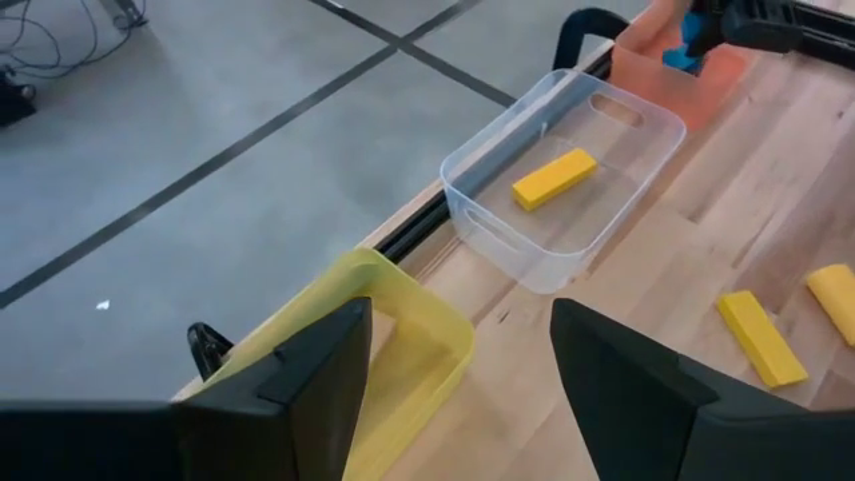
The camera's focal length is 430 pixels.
the move, not forward, that aims the claw at the yellow block @ (779,368)?

25.1 centimeters right / 14.1 centimeters down

The yellow bar @ (832,279) sits on which side of the fingers, left or right?

right

